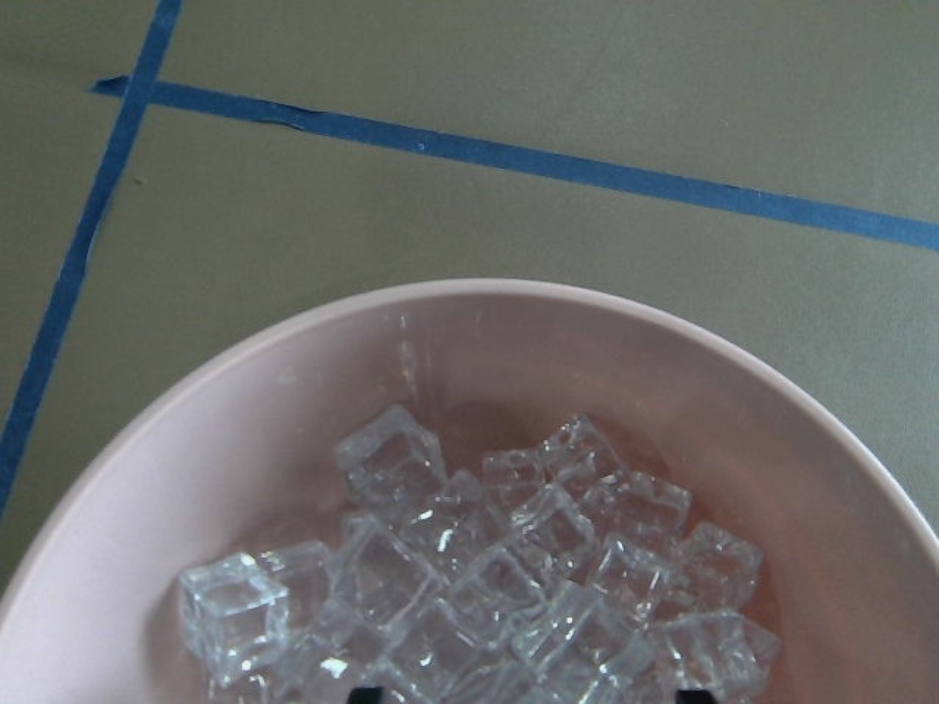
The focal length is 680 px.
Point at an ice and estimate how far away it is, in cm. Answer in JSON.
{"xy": [232, 607], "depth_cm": 17.9}
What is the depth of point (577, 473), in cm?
19.5
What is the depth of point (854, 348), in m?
0.242
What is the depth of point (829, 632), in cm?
16.4
